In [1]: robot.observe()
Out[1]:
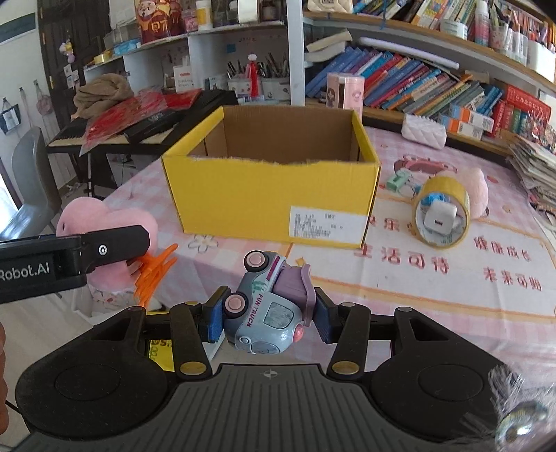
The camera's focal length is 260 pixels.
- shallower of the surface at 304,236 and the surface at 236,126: the surface at 304,236
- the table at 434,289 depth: 0.259 m
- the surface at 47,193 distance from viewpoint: 0.997 m
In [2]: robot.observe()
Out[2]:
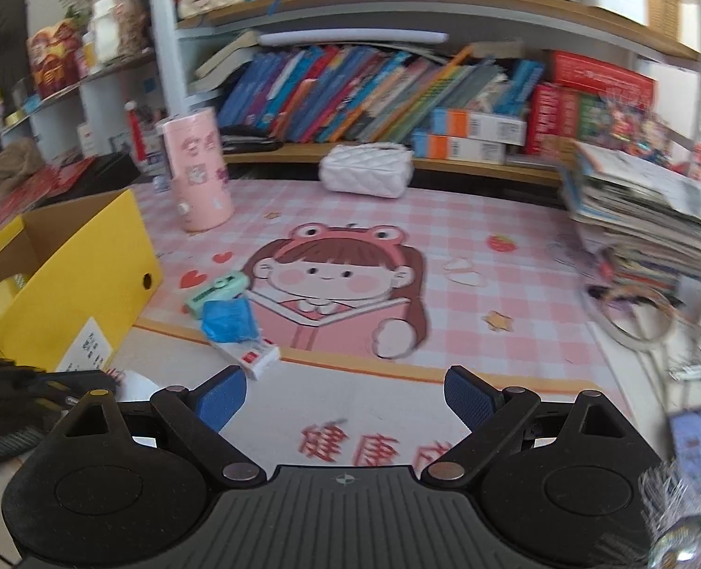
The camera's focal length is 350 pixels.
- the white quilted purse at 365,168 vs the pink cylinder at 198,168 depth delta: 0.062 m
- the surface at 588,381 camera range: 0.230 m
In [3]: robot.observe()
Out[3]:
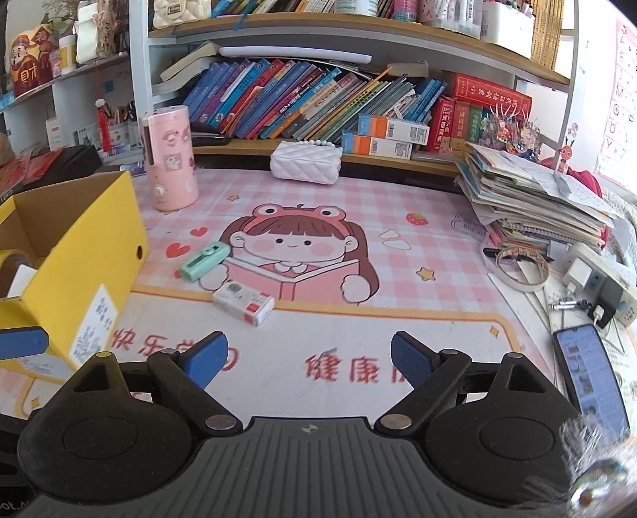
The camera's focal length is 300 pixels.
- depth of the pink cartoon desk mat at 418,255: 0.379 m
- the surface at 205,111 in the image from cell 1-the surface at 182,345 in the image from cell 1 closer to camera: the surface at 182,345 in the image from cell 1
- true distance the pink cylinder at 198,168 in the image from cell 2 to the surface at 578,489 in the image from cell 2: 0.474 m
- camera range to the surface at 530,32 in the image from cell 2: 0.468 m
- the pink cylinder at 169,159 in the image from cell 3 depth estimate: 0.400 m
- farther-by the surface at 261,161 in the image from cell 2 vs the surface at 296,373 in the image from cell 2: 0.345 m
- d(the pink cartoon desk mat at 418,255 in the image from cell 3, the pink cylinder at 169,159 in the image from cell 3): 0.389 m
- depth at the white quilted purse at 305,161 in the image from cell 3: 0.502 m
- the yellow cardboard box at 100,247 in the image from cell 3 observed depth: 0.240 m
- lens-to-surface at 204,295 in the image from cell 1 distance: 0.351 m
